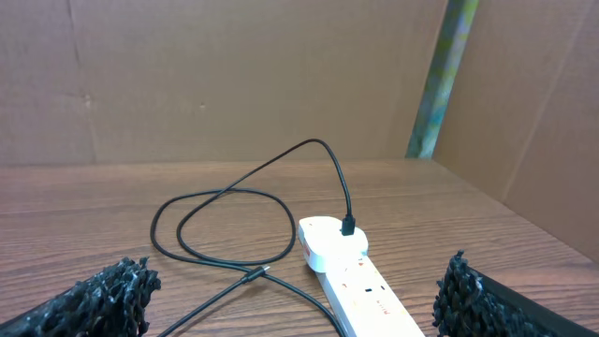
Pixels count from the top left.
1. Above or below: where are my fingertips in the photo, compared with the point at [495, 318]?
In the photo, the fingertips are above the point at [495, 318].
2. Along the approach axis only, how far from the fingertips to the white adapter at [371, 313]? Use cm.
13 centimeters ahead.
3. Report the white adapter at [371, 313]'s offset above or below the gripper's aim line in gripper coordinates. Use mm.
Move 168 millimeters down.
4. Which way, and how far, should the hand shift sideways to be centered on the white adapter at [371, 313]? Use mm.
That's 68 millimeters to the right.
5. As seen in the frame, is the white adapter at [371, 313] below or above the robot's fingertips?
The white adapter at [371, 313] appears below the robot's fingertips in the frame.
